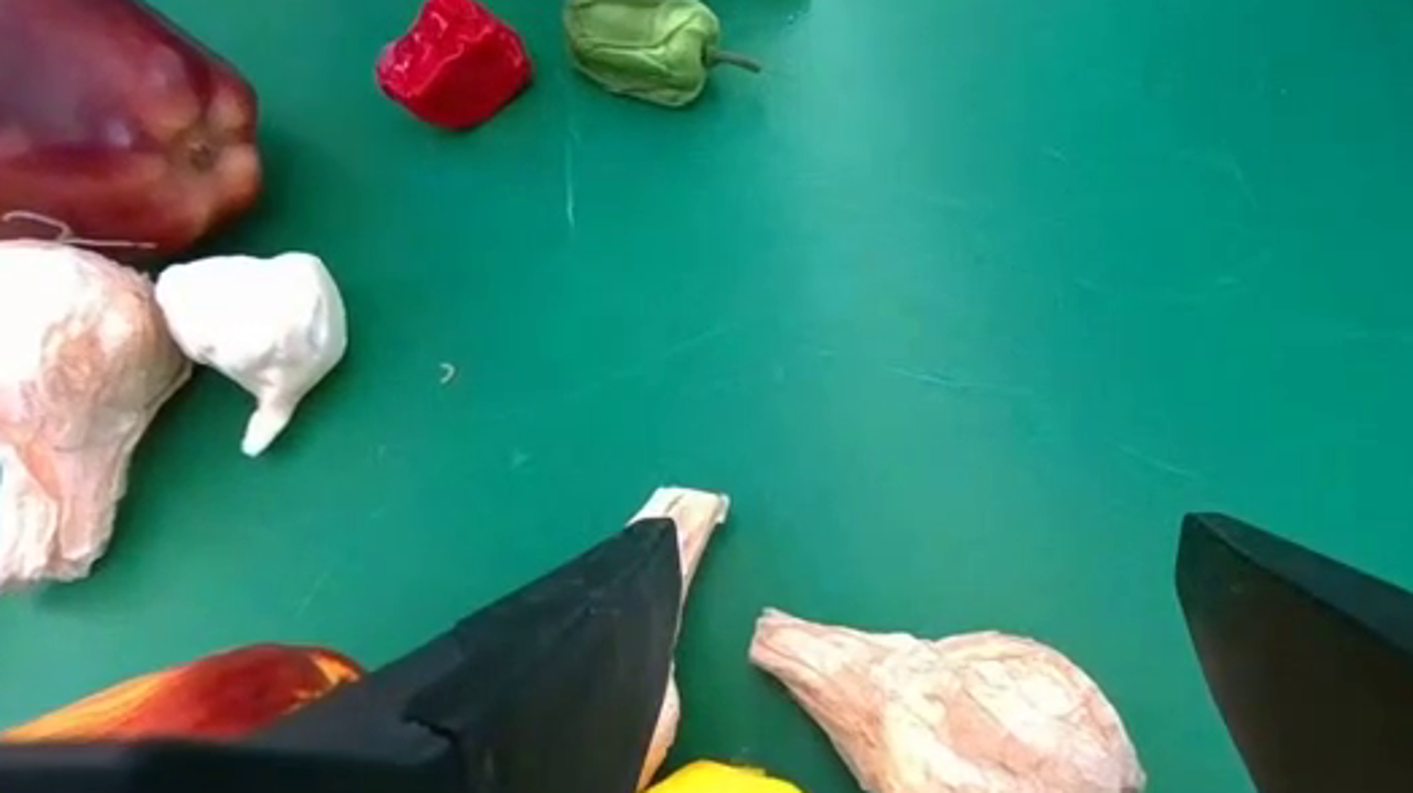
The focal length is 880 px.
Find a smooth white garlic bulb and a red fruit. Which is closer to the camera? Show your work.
Smooth white garlic bulb: at (254, 308), depth ≈ 18.0 cm
Red fruit: at (451, 71), depth ≈ 21.0 cm
Comparison: 18.0 < 21.0
Answer: smooth white garlic bulb
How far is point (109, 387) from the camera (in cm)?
17.5
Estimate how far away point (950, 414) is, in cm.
19.6
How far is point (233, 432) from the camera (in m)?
0.197
